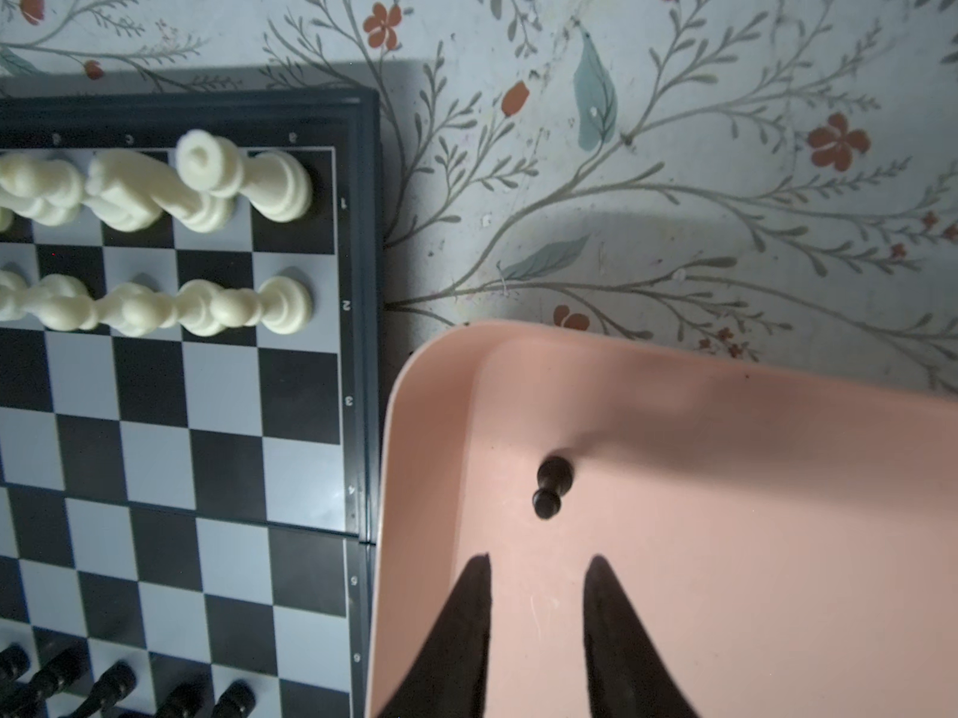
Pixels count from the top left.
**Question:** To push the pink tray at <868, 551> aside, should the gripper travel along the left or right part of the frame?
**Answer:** right

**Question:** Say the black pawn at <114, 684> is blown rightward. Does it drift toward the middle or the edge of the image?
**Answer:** the middle

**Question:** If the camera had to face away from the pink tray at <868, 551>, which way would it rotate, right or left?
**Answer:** left

